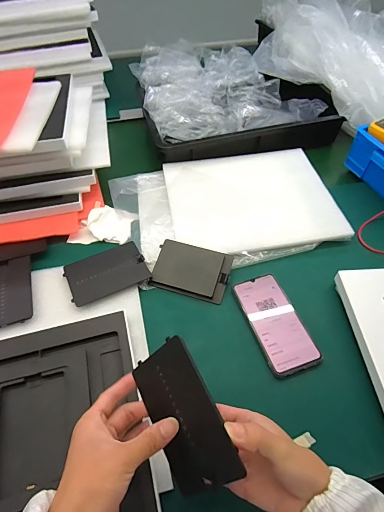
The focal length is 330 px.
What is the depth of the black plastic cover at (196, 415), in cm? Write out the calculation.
Edge pixels: (158, 349), (218, 487)
Real size across the view ≈ 13.2 cm
Apparent size = √((218 − 158)² + (487 − 349)²) = 150 px
Distance from the camera = focal length × real size / apparent size = 330 × 13.2 / 150 = 29.0 cm
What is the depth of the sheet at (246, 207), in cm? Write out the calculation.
Edge pixels: (170, 216), (333, 197)
Real size across the view ≈ 30.6 cm
Apparent size = √((333 − 170)² + (216 − 197)²) = 164 px
Distance from the camera = focal length × real size / apparent size = 330 × 30.6 / 164 = 61.6 cm
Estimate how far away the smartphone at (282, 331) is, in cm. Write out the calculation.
Edge pixels: (255, 278), (300, 371)
Real size across the view ≈ 14.8 cm
Apparent size = √((300 − 255)² + (371 − 278)²) = 103 px
Distance from the camera = focal length × real size / apparent size = 330 × 14.8 / 103 = 47.4 cm
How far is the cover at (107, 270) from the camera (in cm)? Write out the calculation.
Edge pixels: (69, 288), (144, 260)
Real size across the view ≈ 12.6 cm
Apparent size = √((144 − 69)² + (288 − 260)²) = 80 px
Distance from the camera = focal length × real size / apparent size = 330 × 12.6 / 80 = 52.0 cm
